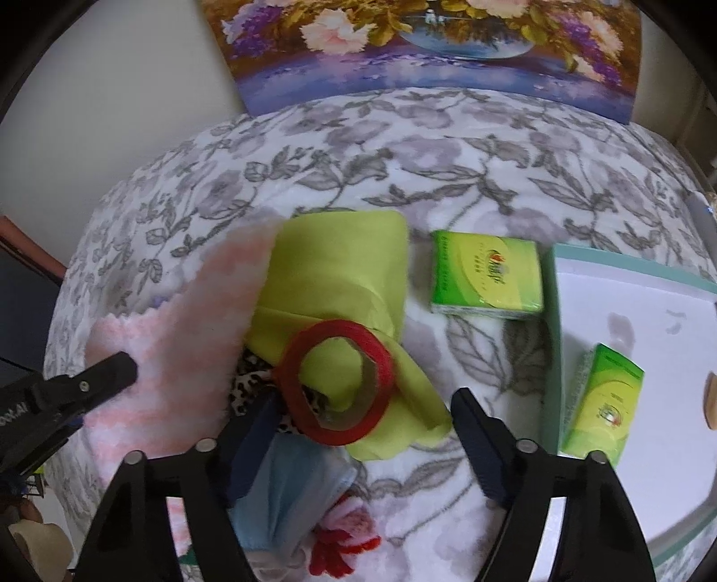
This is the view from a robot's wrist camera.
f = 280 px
point (x=574, y=376) z distance from camera = 12.6 cm
front-most of point (x=509, y=196), point (x=296, y=265) = point (x=296, y=265)
the single white tray @ (x=554, y=340) depth = 11.9 cm
point (x=304, y=287) depth estimate = 12.5 cm
camera depth of point (x=576, y=293) = 14.2 cm
point (x=304, y=287)–the single white tray @ (x=554, y=340) distance = 13.0 cm
